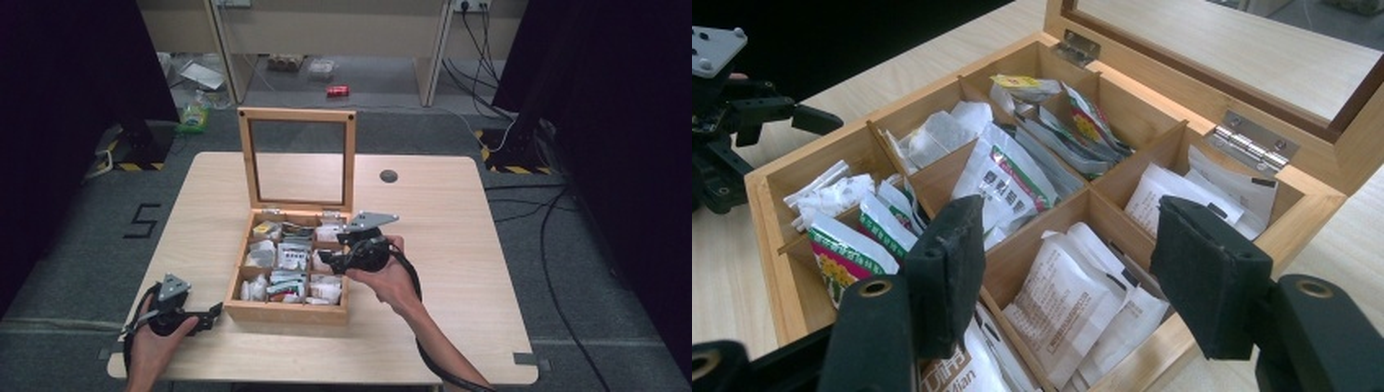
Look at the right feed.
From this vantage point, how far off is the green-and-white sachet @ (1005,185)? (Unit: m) Close to 0.197 metres.
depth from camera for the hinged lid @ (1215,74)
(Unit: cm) 19.1 centimetres or so.
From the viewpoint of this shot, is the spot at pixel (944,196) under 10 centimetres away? no
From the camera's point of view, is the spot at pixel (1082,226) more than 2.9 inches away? yes
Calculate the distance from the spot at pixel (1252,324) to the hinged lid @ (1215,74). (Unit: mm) Roughly 161 millimetres.
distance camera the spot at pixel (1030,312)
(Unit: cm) Close to 17.9 centimetres.
